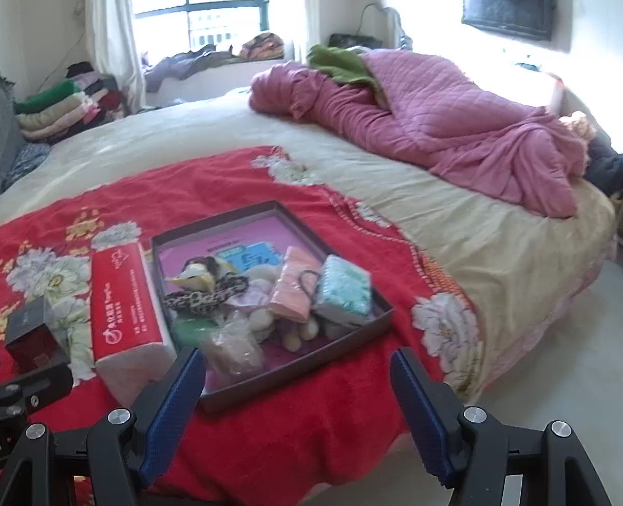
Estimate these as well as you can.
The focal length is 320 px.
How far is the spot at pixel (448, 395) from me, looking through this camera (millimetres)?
approximately 84 mm

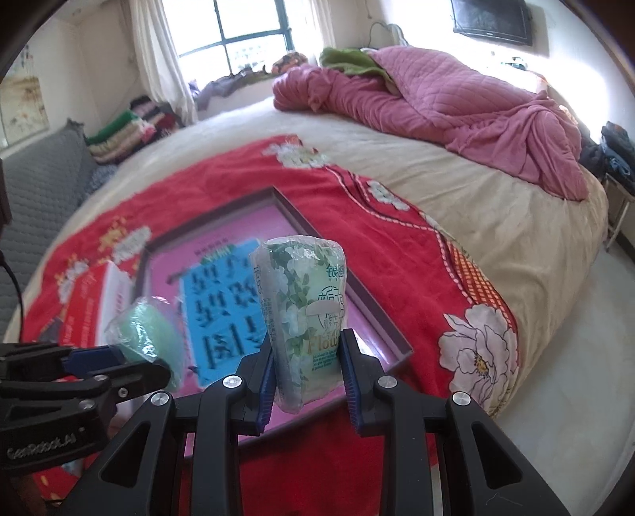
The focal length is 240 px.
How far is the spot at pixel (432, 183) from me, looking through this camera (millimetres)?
approximately 348 mm

